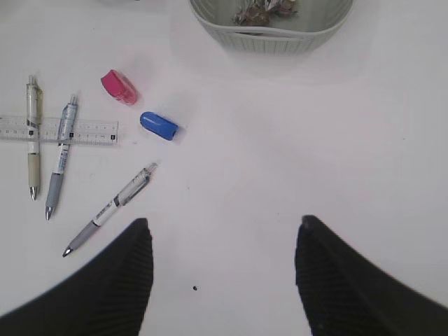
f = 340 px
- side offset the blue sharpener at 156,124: left: 6.6 centimetres
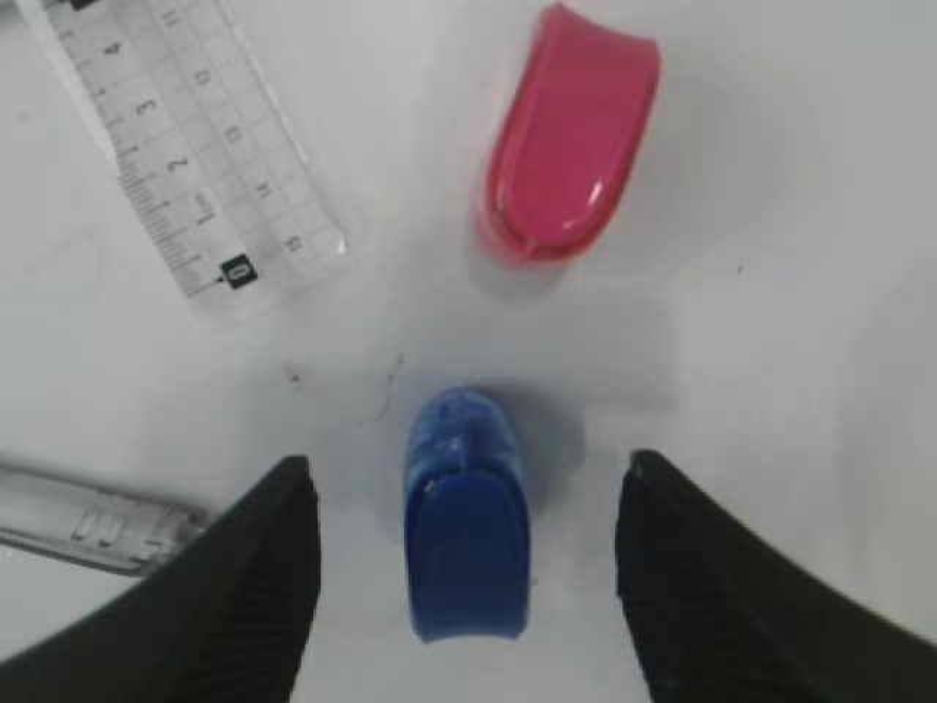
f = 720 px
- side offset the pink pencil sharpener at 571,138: right: 1.5 centimetres
